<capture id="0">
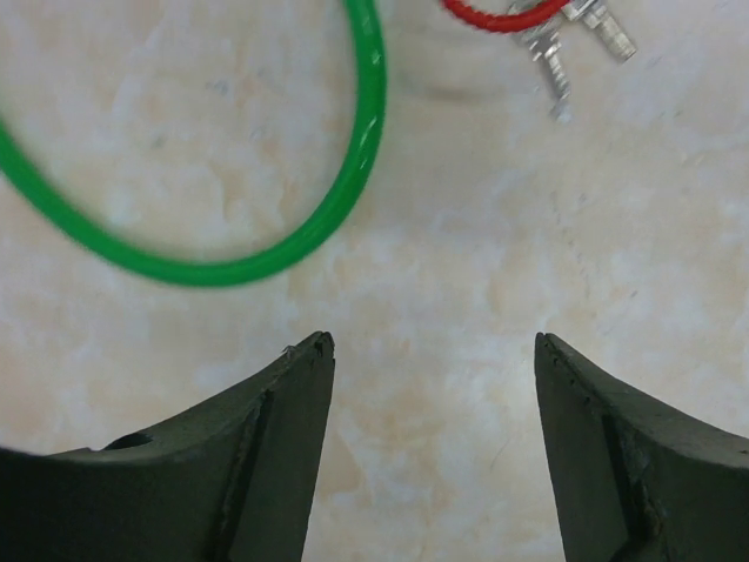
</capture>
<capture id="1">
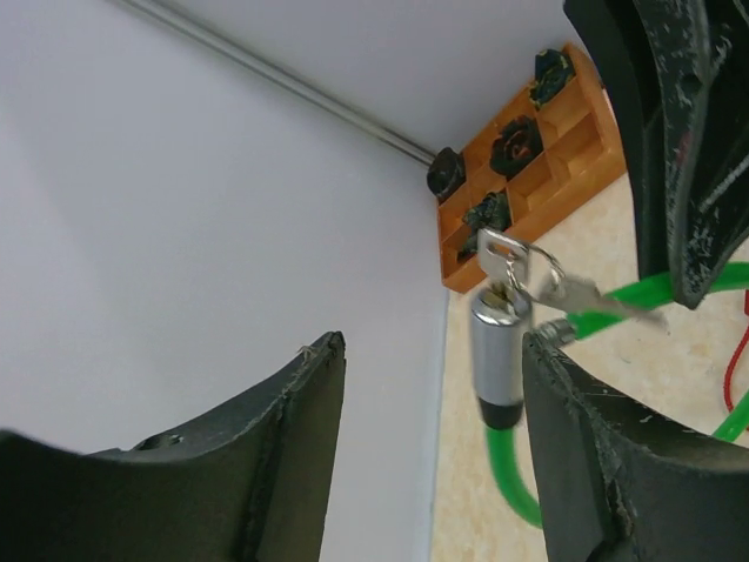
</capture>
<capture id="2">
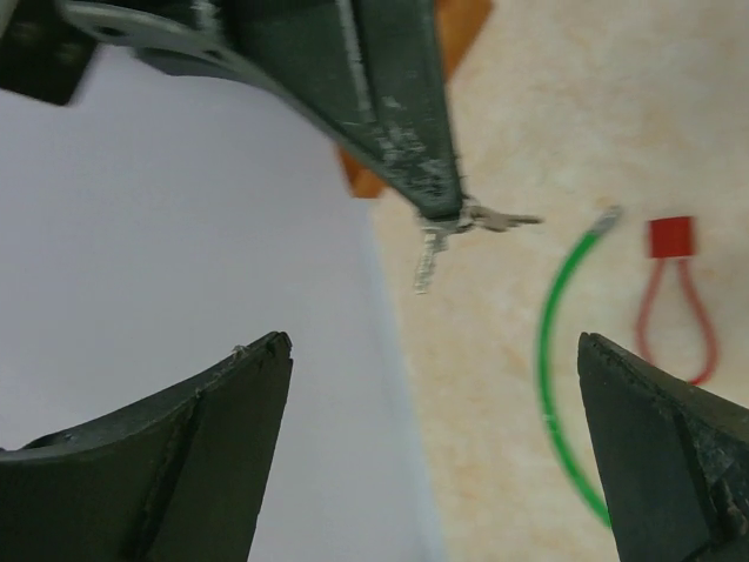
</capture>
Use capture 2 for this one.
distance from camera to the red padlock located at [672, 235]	38.7 centimetres
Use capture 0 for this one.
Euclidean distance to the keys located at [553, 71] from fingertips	12.6 centimetres
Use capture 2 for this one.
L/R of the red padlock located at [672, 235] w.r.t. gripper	Right
